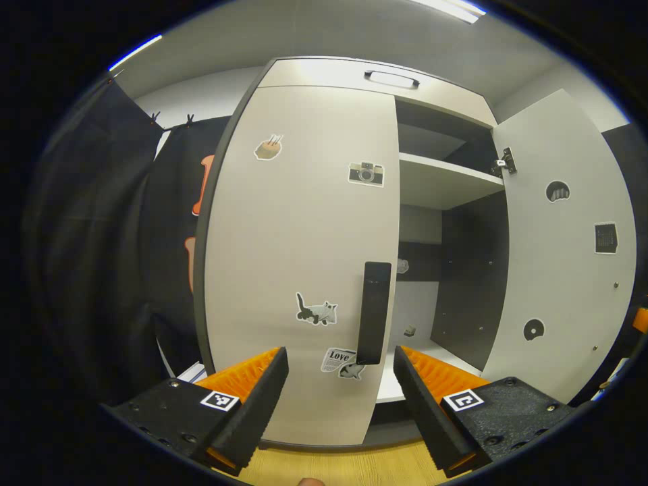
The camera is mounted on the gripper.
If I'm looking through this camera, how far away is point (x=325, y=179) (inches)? 10.8 inches.
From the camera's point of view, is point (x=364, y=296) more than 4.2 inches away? Yes.
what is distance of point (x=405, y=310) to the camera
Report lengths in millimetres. 570 millimetres.
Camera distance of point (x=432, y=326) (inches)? 22.1 inches.
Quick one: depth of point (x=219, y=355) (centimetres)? 25.2 centimetres.
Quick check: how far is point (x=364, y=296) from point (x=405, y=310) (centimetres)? 41.1 centimetres.
